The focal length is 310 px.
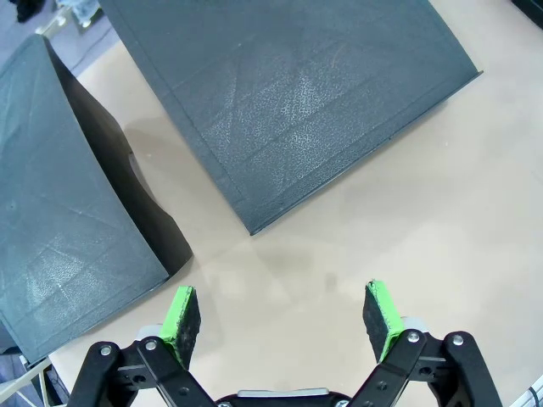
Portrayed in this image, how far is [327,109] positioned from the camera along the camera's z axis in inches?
7.43

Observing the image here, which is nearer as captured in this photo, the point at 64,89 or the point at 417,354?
the point at 417,354

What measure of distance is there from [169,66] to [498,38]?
341 millimetres

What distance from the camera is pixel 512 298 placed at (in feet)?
0.692

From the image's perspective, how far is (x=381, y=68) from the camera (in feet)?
0.609

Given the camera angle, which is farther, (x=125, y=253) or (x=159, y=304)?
(x=159, y=304)

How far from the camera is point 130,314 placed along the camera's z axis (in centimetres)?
26.4

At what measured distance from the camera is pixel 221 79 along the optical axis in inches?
7.34

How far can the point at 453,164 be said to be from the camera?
9.24 inches

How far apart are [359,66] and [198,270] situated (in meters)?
0.207

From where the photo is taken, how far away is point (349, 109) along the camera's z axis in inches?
7.42

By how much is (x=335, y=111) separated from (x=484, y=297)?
20.7 centimetres

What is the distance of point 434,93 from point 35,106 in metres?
0.305

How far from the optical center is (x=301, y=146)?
0.191m

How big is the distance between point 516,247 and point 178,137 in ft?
1.095

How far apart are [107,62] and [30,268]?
24.8 centimetres

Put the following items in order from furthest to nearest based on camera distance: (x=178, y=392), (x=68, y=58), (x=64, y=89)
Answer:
(x=68, y=58)
(x=64, y=89)
(x=178, y=392)

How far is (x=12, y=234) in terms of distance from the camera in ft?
0.645

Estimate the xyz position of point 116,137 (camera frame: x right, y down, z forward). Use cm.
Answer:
(-14.2, -6.2, 25.6)

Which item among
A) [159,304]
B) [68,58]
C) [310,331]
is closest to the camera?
[310,331]

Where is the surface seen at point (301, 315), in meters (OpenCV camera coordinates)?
(0.026, 0.090, 0.241)

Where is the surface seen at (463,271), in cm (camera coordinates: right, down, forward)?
(16.6, 5.7, 22.3)

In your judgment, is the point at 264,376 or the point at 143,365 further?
the point at 264,376
